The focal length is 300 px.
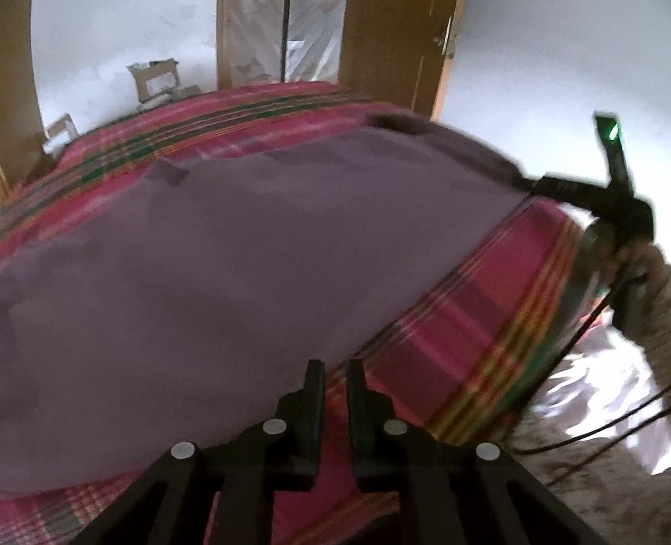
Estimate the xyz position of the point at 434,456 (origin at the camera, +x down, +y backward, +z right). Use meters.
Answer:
(0.045, -0.061, 0.025)

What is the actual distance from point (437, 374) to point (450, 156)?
10.69 inches

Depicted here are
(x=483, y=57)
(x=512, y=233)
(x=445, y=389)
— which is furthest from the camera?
(x=483, y=57)

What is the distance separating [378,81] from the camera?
4.369 feet

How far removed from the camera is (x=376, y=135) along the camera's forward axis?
316mm

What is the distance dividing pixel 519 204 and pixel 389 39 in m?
1.351

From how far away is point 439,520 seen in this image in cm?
4.1

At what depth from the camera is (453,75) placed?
1154mm

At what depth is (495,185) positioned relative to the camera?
29.9 cm

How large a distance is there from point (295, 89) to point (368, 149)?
1.402 feet

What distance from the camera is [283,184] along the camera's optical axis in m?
0.234

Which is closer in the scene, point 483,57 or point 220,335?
point 220,335

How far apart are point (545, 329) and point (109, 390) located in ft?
0.934

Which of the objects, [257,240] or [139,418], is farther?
[257,240]

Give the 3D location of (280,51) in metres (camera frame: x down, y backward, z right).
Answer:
(-1.380, -1.452, -0.338)

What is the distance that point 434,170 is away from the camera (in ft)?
0.940

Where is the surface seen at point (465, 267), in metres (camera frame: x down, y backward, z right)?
(-0.005, -0.210, 0.098)

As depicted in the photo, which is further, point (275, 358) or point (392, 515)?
point (275, 358)

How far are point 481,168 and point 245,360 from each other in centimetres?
32.7

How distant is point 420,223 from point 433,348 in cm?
10.7

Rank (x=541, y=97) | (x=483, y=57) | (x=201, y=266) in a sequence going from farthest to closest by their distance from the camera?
(x=483, y=57) → (x=541, y=97) → (x=201, y=266)

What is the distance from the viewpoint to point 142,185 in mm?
225

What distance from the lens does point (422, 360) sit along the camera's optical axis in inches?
6.10
